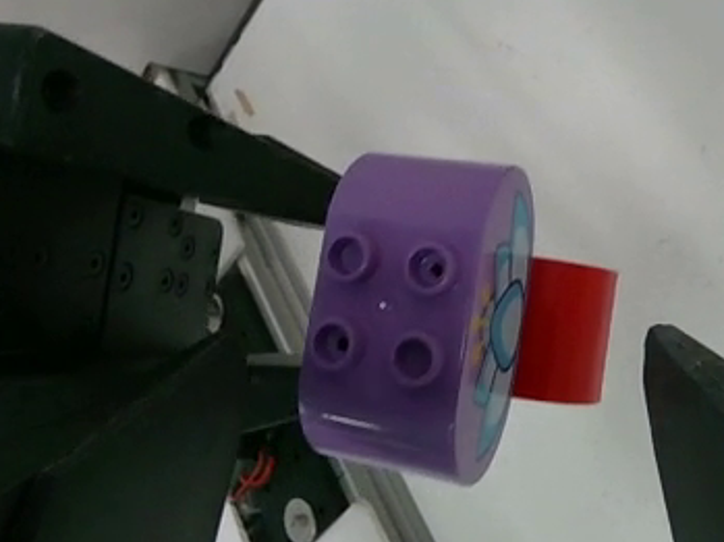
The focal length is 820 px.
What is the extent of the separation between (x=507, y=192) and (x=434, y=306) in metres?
0.03

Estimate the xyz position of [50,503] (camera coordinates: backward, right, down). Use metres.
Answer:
(-0.087, -0.031, 0.023)

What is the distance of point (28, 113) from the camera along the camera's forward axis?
151 mm

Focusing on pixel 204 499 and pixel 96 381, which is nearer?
pixel 204 499

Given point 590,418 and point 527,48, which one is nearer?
point 590,418

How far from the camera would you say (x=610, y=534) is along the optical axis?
0.39 metres

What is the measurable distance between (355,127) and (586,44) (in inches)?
6.85

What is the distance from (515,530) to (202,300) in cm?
26.1

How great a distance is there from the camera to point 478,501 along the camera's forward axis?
0.45 metres

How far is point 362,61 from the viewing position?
52.6 centimetres

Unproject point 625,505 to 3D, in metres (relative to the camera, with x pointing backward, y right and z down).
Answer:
(-0.379, 0.125, 0.111)

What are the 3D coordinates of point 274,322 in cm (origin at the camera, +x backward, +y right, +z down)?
(-58.0, -5.8, 3.5)

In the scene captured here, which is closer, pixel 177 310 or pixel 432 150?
pixel 177 310

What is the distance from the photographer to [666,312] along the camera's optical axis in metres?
0.37

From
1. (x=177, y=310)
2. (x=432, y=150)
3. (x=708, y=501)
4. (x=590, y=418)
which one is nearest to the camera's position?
(x=708, y=501)

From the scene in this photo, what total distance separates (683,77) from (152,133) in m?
0.28

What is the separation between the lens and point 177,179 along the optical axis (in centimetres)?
17.6

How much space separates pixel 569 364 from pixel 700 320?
20.4 cm

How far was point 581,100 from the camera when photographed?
1.322ft

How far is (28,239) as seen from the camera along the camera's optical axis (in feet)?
0.57

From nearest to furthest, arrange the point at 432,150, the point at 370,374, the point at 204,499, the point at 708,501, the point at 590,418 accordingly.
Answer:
the point at 708,501 < the point at 204,499 < the point at 370,374 < the point at 590,418 < the point at 432,150

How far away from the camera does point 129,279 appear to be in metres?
0.20

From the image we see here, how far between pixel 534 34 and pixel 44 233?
1.042ft
